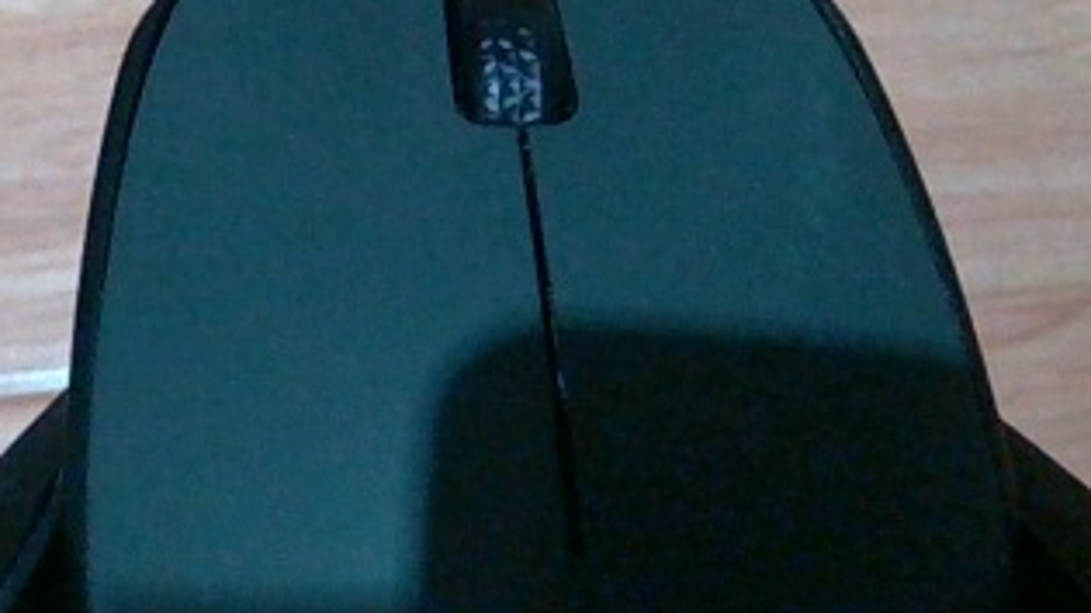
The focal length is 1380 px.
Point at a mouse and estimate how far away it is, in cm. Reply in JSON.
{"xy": [535, 507], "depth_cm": 7.5}
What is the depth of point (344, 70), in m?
0.094
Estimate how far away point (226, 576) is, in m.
0.074
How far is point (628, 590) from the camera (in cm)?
7.3
